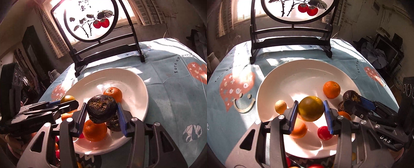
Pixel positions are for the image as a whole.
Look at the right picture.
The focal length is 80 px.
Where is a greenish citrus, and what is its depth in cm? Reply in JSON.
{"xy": [310, 108], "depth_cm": 10.3}
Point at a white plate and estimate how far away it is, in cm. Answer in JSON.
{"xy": [287, 77], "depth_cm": 21.2}
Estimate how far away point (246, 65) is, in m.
0.228
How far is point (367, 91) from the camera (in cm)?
23.5
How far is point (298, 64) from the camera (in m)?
0.234
